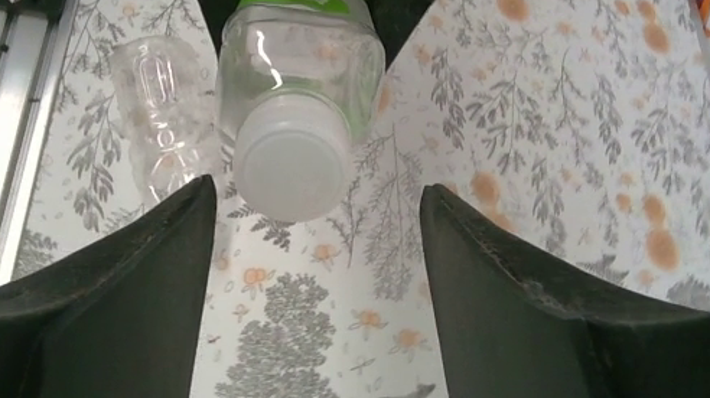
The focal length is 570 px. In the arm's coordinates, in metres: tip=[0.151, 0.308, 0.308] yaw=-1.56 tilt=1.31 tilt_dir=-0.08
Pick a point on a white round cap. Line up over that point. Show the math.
White round cap: pixel (289, 172)
Where the gripper would land: (310, 202)
Offset right in the picture: about -0.007 m
Offset up in the picture: about 0.007 m
Picture right, in the arm's axes = (cos(yaw), sin(yaw)) = (cos(-1.56), sin(-1.56)) = (0.011, -1.000)
Picture up, in the arm's axes = (-sin(yaw), cos(yaw)) = (1.000, 0.011)
Move = offset right * picture right + offset up * picture up = -0.007 * (0.011, -1.000) + 0.007 * (1.000, 0.011) = (0.007, 0.007) m
Goal = tip + move = (0.151, 0.308) + (0.007, 0.007) = (0.158, 0.315) m
Distance to move = sqrt(0.007^2 + 0.007^2) = 0.010 m
Already lined up (within 0.02 m)? 0.010 < 0.02, so yes
